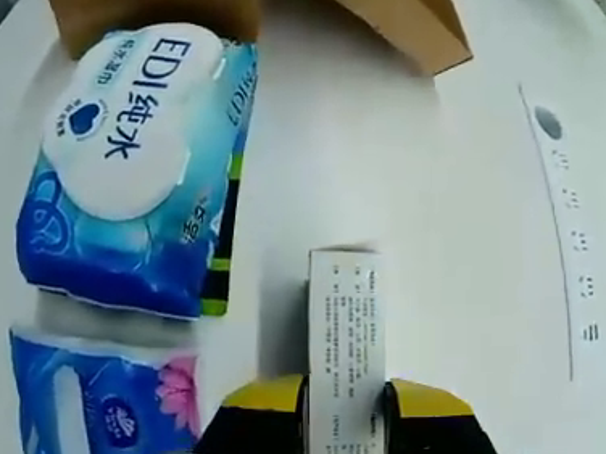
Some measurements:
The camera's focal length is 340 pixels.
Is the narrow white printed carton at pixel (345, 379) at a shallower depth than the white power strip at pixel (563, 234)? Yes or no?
Yes
